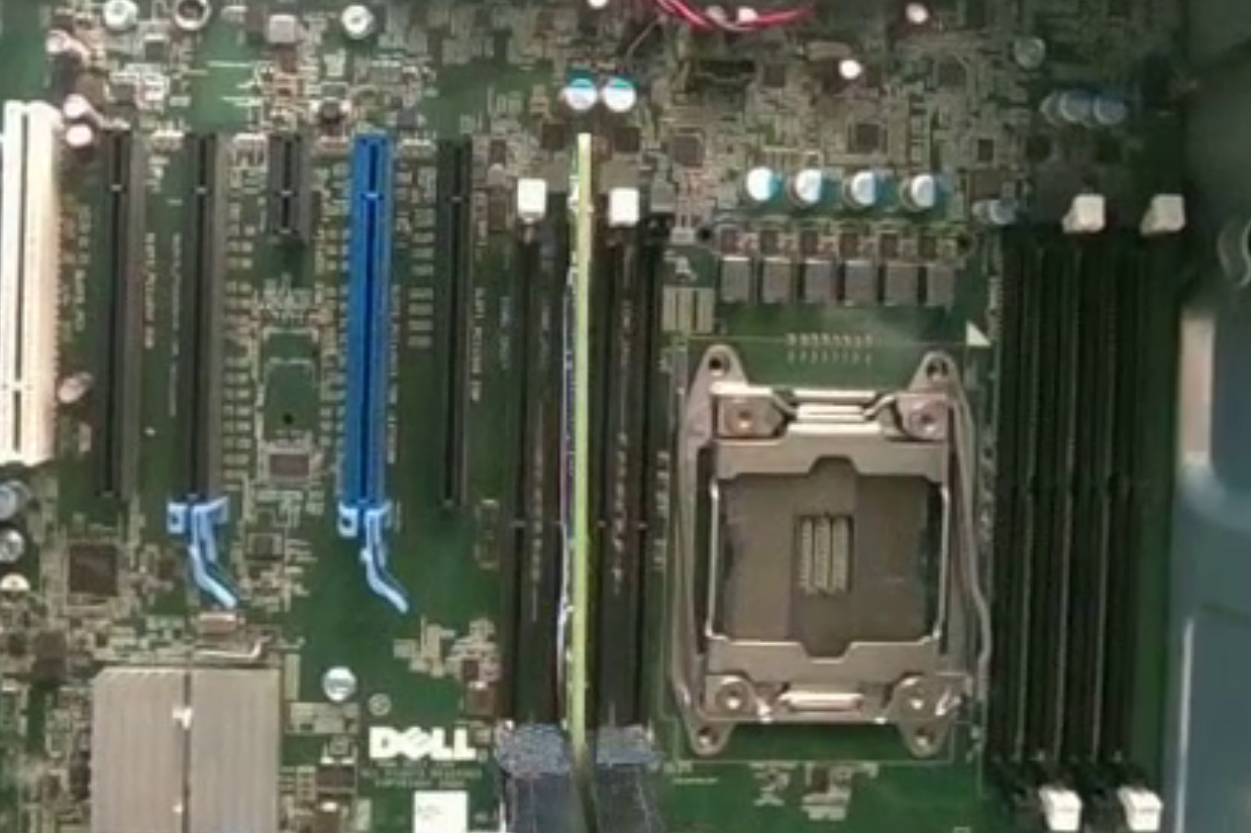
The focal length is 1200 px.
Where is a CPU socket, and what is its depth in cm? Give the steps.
Location: (825, 601)
Edges: (823, 721), (828, 387)
Size in the image = √((828 − 823)² + (721 − 387)²) = 334 px
Physical size ≈ 8.3 cm
Distance = focal length × physical size ÷ size in the image = 1200 × 8.3 ÷ 334 = 29.8 cm
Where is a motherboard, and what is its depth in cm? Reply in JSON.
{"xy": [434, 365], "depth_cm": 29.4}
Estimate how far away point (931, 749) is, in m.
0.302
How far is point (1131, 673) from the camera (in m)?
0.301
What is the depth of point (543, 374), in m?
0.295
